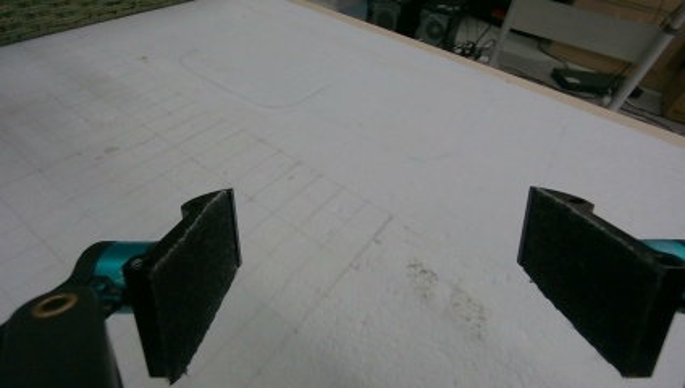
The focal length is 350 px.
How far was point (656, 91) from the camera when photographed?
1.946 metres

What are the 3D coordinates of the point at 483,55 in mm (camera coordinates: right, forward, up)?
(835, 2059, 811)

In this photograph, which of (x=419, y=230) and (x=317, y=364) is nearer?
(x=317, y=364)

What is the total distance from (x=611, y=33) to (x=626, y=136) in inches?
62.55

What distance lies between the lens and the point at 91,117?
0.877ft

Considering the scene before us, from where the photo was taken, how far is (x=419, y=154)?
0.904 feet

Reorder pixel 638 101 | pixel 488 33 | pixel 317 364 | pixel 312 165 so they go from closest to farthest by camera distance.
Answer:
pixel 317 364, pixel 312 165, pixel 638 101, pixel 488 33

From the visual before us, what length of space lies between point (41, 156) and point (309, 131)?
0.601 ft

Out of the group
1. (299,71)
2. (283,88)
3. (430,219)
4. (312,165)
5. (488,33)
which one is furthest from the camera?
(488,33)

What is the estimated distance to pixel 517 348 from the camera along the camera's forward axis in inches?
6.80

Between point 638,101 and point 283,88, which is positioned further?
point 638,101

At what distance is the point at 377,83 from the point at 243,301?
0.256 meters

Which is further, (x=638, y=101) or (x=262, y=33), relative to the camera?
(x=638, y=101)

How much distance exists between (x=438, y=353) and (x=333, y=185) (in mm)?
122

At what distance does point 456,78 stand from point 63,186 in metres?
0.358

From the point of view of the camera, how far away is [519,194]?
0.254m

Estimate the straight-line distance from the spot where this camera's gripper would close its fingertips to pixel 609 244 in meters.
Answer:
0.062

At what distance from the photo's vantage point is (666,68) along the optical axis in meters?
1.878

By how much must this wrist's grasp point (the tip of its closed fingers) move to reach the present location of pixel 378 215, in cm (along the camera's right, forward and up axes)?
(1.5, 11.3, -0.8)

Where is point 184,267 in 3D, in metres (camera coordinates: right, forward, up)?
(-0.032, 0.070, -0.015)

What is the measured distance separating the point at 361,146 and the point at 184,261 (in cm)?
21.6

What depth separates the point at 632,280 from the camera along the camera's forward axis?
0.212 ft

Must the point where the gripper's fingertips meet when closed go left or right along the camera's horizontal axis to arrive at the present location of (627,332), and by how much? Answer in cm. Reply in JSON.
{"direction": "right", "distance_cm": 4.5}

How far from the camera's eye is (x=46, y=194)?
0.209 metres

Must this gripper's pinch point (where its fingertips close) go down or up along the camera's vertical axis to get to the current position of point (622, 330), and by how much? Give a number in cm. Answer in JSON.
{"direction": "down", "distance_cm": 2.0}

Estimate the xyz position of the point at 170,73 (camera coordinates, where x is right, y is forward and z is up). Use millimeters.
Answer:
(-160, 326, 112)

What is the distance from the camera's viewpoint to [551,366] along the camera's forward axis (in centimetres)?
16.8
